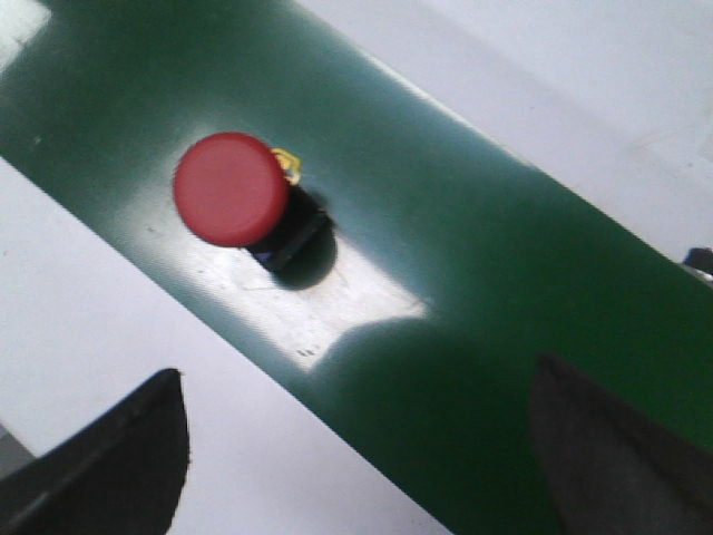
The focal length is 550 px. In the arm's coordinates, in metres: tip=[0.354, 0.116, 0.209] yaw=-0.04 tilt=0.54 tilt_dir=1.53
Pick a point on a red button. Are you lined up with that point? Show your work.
Red button: pixel (231, 186)
Spot straight below the gripper: (366, 380)
Gap right in the image ≈ -0.038 m
Gap up in the image ≈ 0.062 m
Image right, in the arm's axes = (cos(yaw), sin(yaw)) = (cos(-0.04), sin(-0.04)) = (0.999, -0.040)
Image up, in the arm's axes = (-sin(yaw), cos(yaw)) = (0.040, 0.999)
Move = gap right · image right + gap up · image up = -0.038 · (0.999, -0.040) + 0.062 · (0.040, 0.999) = (-0.035, 0.063) m
New position = tip + move = (0.354, 0.116) + (-0.035, 0.063) = (0.319, 0.179) m
Distance to move = √((-0.035)² + 0.063²) = 0.072 m
Lined up (within 0.02 m)? 0.072 ≥ 0.02, so no
